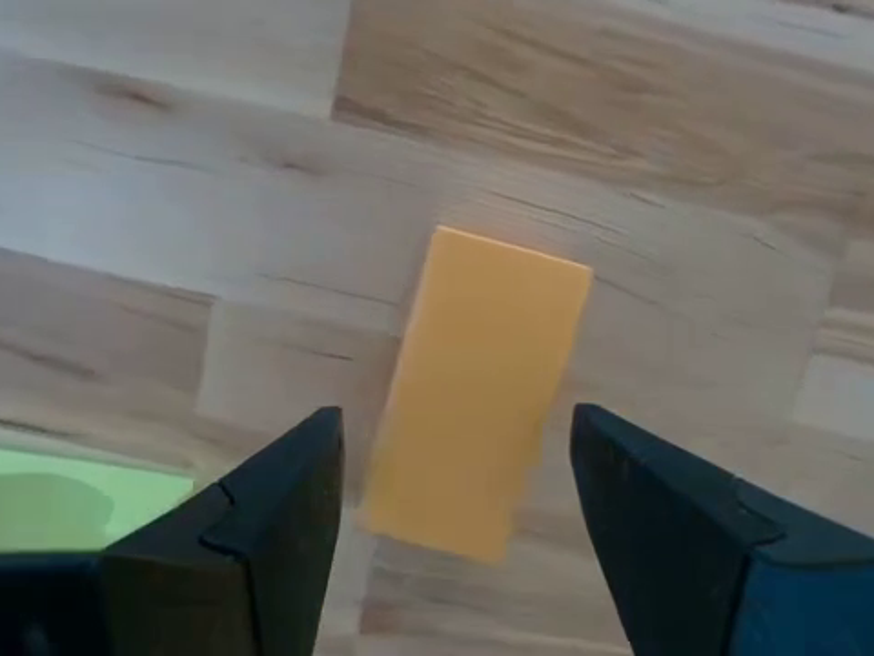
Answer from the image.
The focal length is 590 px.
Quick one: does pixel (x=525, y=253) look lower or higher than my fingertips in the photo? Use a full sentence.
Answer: Pixel (x=525, y=253) is higher in the photo.
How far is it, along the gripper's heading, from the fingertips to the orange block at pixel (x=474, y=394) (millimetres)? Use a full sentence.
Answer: The gripper's remaining advance to be level with the orange block at pixel (x=474, y=394) is 9 mm.
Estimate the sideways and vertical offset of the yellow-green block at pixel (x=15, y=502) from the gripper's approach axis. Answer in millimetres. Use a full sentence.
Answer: Aligning the claw with the yellow-green block at pixel (x=15, y=502) in the end effector's frame takes 100 mm left and 27 mm down.
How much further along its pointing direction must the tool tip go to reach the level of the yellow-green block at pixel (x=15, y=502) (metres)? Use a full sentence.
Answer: For the fingertips to be even with the yellow-green block at pixel (x=15, y=502), the arm must advance 0.015 m.
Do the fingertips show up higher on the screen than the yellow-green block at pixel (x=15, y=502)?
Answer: Yes.
